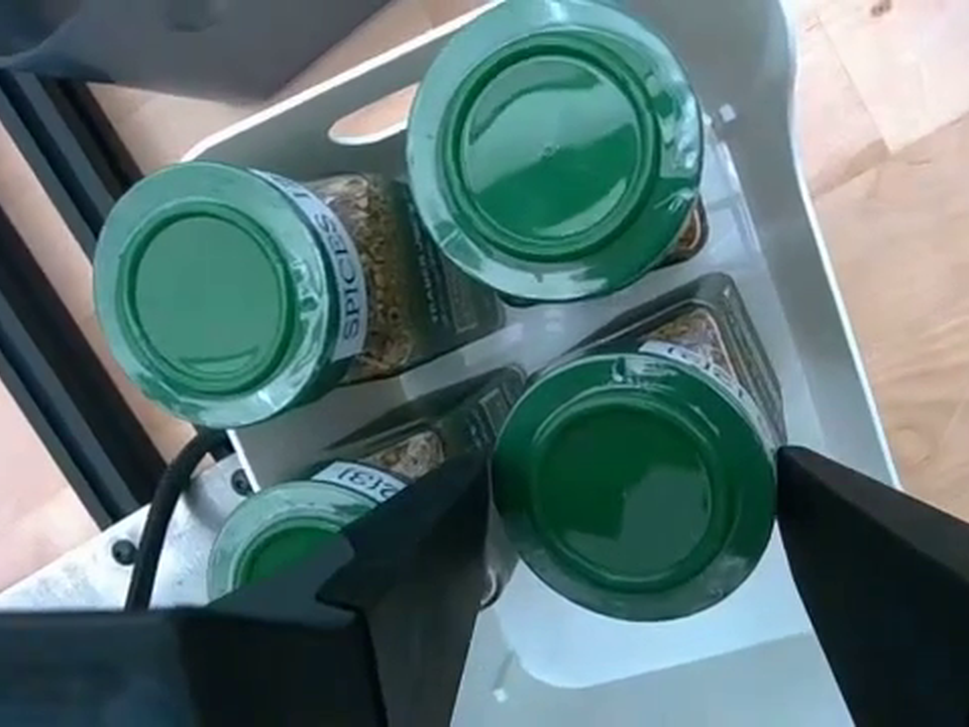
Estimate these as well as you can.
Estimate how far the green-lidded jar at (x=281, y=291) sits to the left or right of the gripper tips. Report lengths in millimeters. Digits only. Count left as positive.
+55

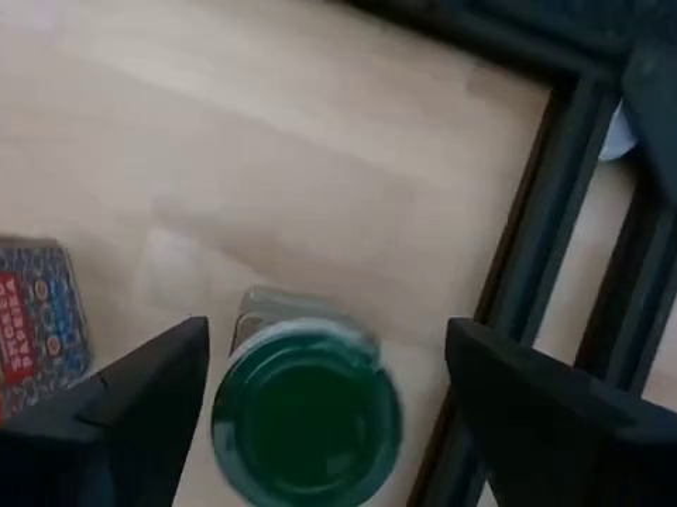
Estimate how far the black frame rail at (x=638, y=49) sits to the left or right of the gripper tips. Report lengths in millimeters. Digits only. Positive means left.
-140

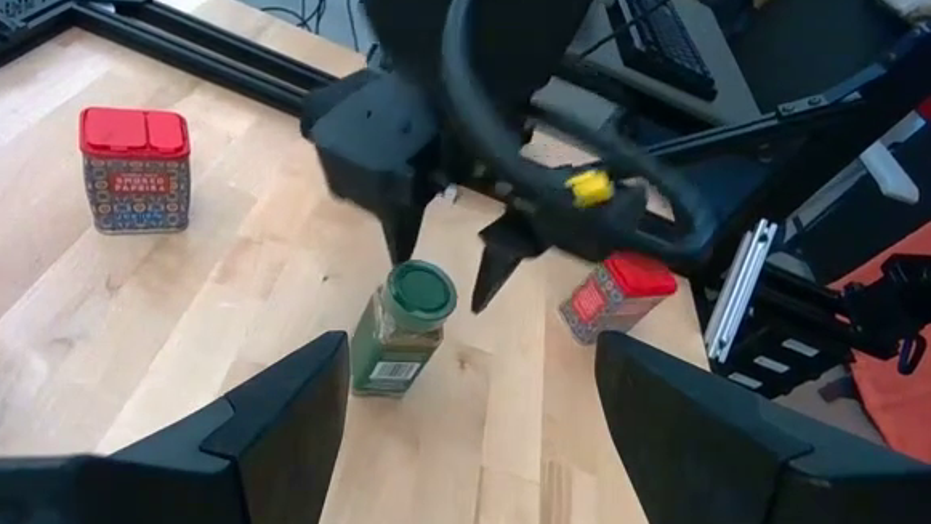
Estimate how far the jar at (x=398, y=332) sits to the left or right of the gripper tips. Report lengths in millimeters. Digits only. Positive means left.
+25

